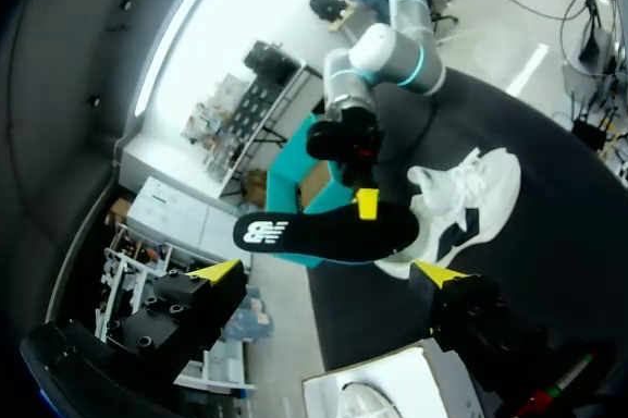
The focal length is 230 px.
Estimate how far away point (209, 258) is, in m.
2.605
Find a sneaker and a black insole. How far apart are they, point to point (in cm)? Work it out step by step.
Sneaker: at (466, 204), depth ~ 29.1 cm
Black insole: at (335, 235), depth ~ 29.2 cm
Difference across the image ~ 19.5 cm
Depth difference = 29.2 - 29.1 = 0.1 cm
Total distance = sqrt(difference across the image**2 + depth difference**2) = sqrt(19.5**2 + 0.1**2) = 19.5 cm
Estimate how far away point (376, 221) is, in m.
0.305
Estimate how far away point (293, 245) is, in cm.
28.5
